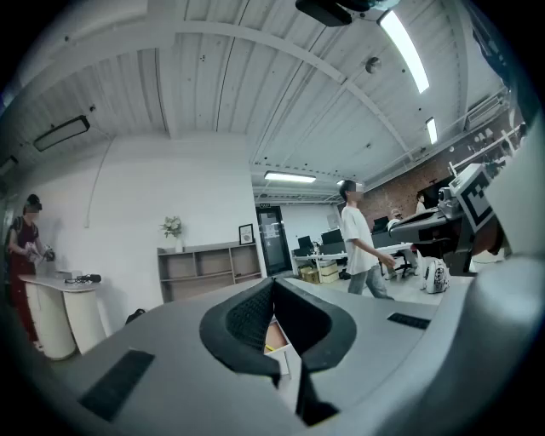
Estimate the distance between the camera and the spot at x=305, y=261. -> 14.6 ft
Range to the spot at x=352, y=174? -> 12.7 ft
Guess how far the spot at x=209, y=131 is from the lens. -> 5.1 ft
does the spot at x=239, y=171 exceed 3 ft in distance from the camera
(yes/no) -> yes
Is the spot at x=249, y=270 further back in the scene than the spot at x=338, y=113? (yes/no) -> no
